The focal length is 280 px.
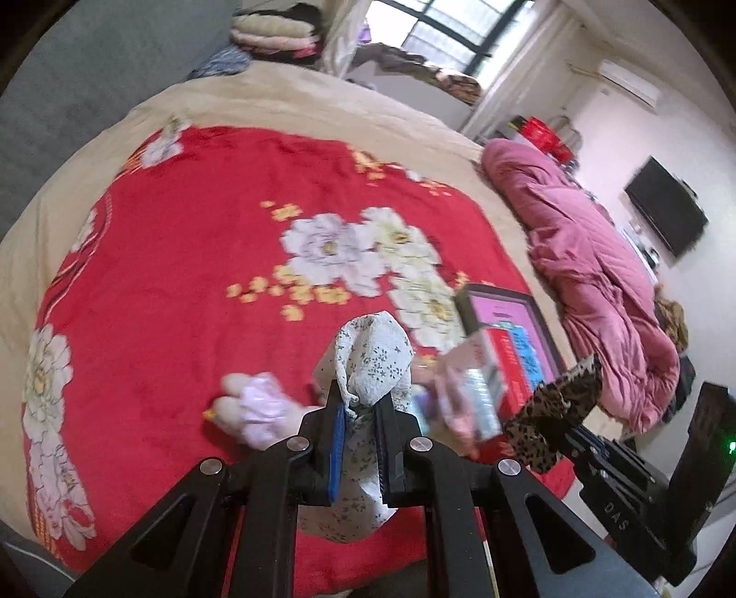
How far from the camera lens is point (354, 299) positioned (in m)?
0.377

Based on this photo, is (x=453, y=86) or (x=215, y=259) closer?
(x=215, y=259)

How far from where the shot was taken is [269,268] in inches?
13.71

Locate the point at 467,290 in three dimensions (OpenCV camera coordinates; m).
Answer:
(0.173, -0.040, 0.452)

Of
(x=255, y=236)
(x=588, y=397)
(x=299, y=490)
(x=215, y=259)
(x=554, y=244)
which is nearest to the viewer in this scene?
(x=299, y=490)

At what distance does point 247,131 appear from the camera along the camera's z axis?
0.469 meters

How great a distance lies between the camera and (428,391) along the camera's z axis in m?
0.290

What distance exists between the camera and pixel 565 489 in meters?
0.343

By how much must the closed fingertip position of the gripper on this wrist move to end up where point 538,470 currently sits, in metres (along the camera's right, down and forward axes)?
(0.124, 0.075, 0.020)

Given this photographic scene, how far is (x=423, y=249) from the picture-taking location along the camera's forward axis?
514mm

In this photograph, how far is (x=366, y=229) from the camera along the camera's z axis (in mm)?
469

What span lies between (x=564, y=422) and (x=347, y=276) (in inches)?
12.74

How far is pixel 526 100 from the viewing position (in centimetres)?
211.1

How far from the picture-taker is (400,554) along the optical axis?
0.207 meters

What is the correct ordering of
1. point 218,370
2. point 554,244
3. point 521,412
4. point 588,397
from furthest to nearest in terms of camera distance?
point 554,244
point 218,370
point 521,412
point 588,397

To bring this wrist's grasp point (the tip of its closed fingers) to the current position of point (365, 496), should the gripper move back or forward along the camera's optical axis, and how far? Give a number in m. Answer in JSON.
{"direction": "back", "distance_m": 0.038}

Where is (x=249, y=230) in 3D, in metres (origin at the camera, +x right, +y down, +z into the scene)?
(-0.161, -0.119, 0.368)

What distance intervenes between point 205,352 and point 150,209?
0.824 feet

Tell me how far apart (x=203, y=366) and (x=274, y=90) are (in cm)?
102.6

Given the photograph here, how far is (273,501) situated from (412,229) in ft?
1.762

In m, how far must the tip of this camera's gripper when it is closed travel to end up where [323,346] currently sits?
0.194

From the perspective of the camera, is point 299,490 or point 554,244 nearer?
point 299,490

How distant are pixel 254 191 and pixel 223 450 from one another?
38.6 centimetres

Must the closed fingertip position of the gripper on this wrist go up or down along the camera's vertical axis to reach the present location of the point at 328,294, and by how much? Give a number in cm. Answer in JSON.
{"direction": "up", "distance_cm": 6.1}

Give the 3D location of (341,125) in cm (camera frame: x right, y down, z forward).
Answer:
(-6.9, -59.1, 74.6)

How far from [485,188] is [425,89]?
7.042 ft
